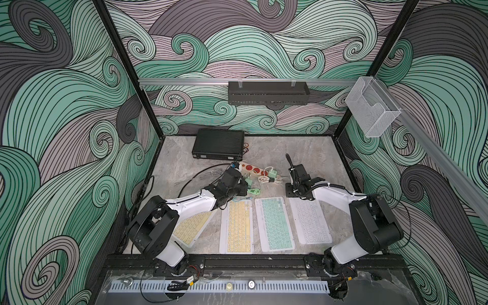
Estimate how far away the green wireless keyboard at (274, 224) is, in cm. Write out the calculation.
Physical size ≈ 14.8 cm
Edges: (259, 226), (290, 221)
Size in the image = √((290 − 259)² + (226 − 221)²) = 31 px
Focal length ≈ 180 px
Distance = focal length × physical size ÷ size in the image = 180 × 14.8 ÷ 31 = 85.9 cm
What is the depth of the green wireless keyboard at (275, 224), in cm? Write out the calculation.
Physical size ≈ 24.3 cm
Edges: (271, 197), (279, 251)
Size in the image = √((279 − 271)² + (251 − 197)²) = 55 px
Distance = focal length × physical size ÷ size in the image = 180 × 24.3 ÷ 55 = 79.5 cm
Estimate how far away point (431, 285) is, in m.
0.66
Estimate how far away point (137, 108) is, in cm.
101.9
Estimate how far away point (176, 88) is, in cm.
102.4
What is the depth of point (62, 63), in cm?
59.0
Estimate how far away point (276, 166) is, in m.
1.08
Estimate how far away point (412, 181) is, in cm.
73.6
